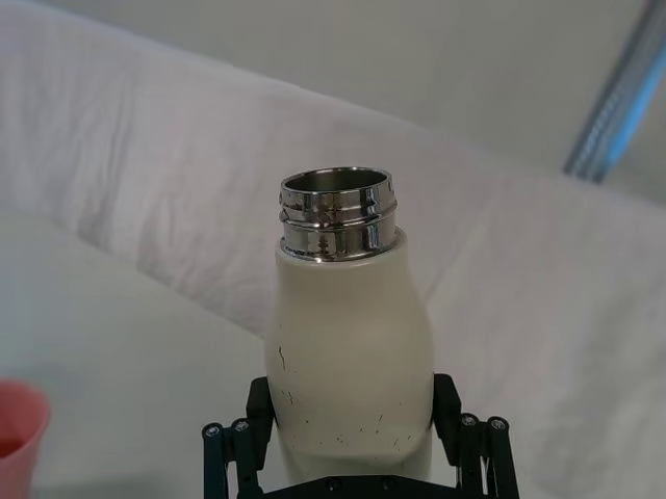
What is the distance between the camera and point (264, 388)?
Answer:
16.5 cm
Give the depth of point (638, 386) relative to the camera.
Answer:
43.7 cm
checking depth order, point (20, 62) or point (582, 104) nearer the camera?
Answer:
point (582, 104)
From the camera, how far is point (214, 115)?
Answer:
59.8 cm
